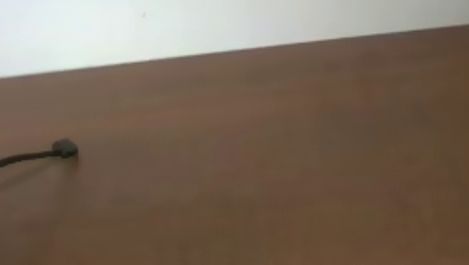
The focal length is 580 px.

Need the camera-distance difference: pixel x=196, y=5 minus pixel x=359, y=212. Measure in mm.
226
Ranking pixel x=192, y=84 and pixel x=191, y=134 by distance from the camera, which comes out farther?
pixel x=192, y=84
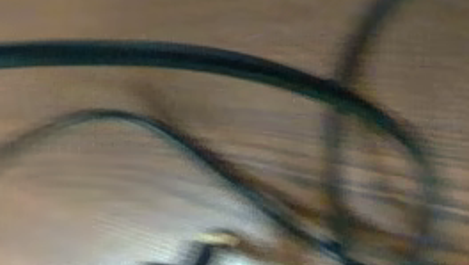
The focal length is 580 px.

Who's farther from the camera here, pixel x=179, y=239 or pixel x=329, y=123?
pixel x=179, y=239
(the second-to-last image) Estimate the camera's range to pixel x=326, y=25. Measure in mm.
616
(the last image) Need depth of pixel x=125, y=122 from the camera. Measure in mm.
301
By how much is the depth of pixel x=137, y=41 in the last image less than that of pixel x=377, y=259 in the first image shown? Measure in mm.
46
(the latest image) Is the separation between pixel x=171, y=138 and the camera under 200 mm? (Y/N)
N.
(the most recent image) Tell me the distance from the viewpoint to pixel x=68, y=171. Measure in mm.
336
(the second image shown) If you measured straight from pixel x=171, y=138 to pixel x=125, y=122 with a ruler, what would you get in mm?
36
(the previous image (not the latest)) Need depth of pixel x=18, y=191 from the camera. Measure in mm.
448
